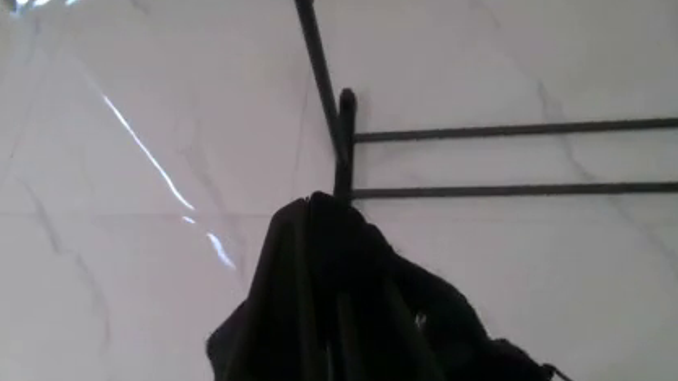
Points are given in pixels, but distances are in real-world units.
The estimated distance from the spot at pixel column 182, row 259 to the spot at pixel column 368, row 134 is 0.49 m.
The estimated distance from the spot at pixel column 122, row 90 to the spot at pixel column 386, row 65 is 0.70 m.
Of the spot at pixel column 182, row 259 and the spot at pixel column 122, row 90, the one nearer the lens is the spot at pixel column 182, row 259.
The distance from the camera to the spot at pixel column 368, row 134 is 1.21 m.
In the depth comparison of the spot at pixel column 386, row 65 and the spot at pixel column 239, row 269, the closer one is the spot at pixel column 239, row 269.
Depth comparison of the spot at pixel column 119, row 179 and the spot at pixel column 181, row 334: the farther is the spot at pixel column 119, row 179.
From the spot at pixel column 181, row 334 to the spot at pixel column 119, row 179 it is 0.44 m.
